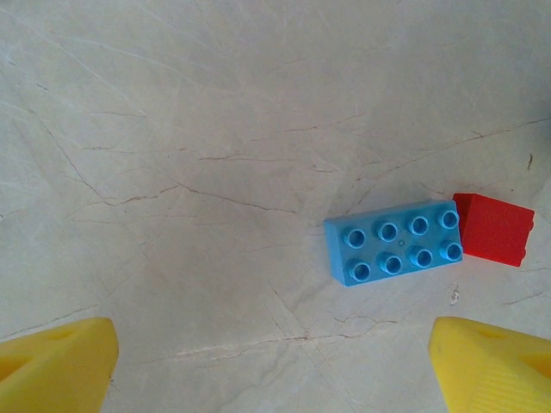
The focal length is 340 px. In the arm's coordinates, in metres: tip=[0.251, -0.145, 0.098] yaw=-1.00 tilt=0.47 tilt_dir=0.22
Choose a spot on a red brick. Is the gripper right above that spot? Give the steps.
Red brick: at (493, 228)
Where the gripper would land: (244, 274)
Offset right in the picture ≈ 0.127 m
Offset up in the picture ≈ 0.023 m
Picture right, in the arm's axes = (cos(yaw), sin(yaw)) = (cos(-1.00), sin(-1.00)) = (0.540, -0.841)
Picture up, in the arm's axes = (-sin(yaw), cos(yaw)) = (0.841, 0.540)
Move = offset right × picture right + offset up × picture up = 0.127 × (0.540, -0.841) + 0.023 × (0.841, 0.540) = (0.088, -0.094) m
New position = tip + move = (0.251, -0.145) + (0.088, -0.094) = (0.339, -0.239) m
Length of the move = √(0.088² + (-0.094)²) = 0.129 m
Lined up (within 0.02 m)? 0.129 ≥ 0.02, so no
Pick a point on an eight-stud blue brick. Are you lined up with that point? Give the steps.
Eight-stud blue brick: at (394, 243)
Where the gripper would land: (244, 274)
Offset right in the picture ≈ 0.070 m
Offset up in the picture ≈ 0.017 m
Picture right, in the arm's axes = (cos(yaw), sin(yaw)) = (cos(-1.00), sin(-1.00)) = (0.540, -0.841)
Picture up, in the arm's axes = (-sin(yaw), cos(yaw)) = (0.841, 0.540)
Move = offset right × picture right + offset up × picture up = 0.070 × (0.540, -0.841) + 0.017 × (0.841, 0.540) = (0.052, -0.050) m
New position = tip + move = (0.251, -0.145) + (0.052, -0.050) = (0.303, -0.195) m
Length of the move = √(0.052² + (-0.050)²) = 0.072 m
Lined up (within 0.02 m)? 0.072 ≥ 0.02, so no
